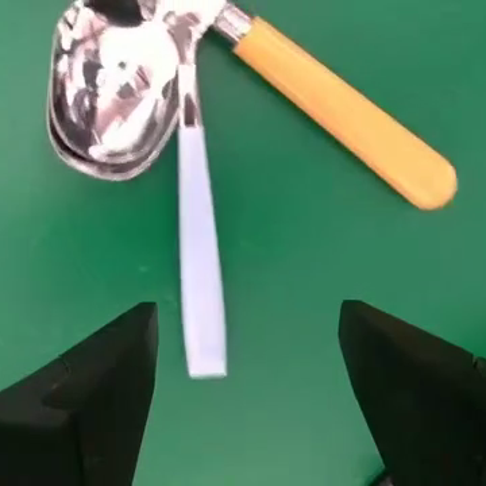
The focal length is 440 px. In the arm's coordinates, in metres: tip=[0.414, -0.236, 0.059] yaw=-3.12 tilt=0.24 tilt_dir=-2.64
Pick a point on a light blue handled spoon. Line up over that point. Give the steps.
Light blue handled spoon: at (192, 257)
Where the gripper would land: (210, 274)
Gap right in the picture ≈ -0.006 m
Gap up in the picture ≈ 0.006 m
Picture right, in the arm's axes = (cos(yaw), sin(yaw)) = (cos(-3.12), sin(-3.12)) = (-1.000, -0.022)
Picture up, in the arm's axes = (-sin(yaw), cos(yaw)) = (0.022, -1.000)
Move = gap right × picture right + gap up × picture up = -0.006 × (-1.000, -0.022) + 0.006 × (0.022, -1.000) = (0.006, -0.006) m
Target = tip + move = (0.414, -0.236) + (0.006, -0.006) = (0.420, -0.242) m
Length of the move = √(0.006² + (-0.006)²) = 0.008 m
Lined up to begin with (within 0.02 m)? 0.008 < 0.02, so yes
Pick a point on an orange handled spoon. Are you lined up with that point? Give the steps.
Orange handled spoon: at (338, 108)
Where the gripper would land: (210, 274)
Gap right in the picture ≈ 0.044 m
Gap up in the picture ≈ 0.054 m
Picture right, in the arm's axes = (cos(yaw), sin(yaw)) = (cos(-3.12), sin(-3.12)) = (-1.000, -0.022)
Picture up, in the arm's axes = (-sin(yaw), cos(yaw)) = (0.022, -1.000)
Move = gap right × picture right + gap up × picture up = 0.044 × (-1.000, -0.022) + 0.054 × (0.022, -1.000) = (-0.043, -0.055) m
Target = tip + move = (0.414, -0.236) + (-0.043, -0.055) = (0.371, -0.291) m
Length of the move = √((-0.043)² + (-0.055)²) = 0.070 m
Lined up (within 0.02 m)? 0.070 ≥ 0.02, so no
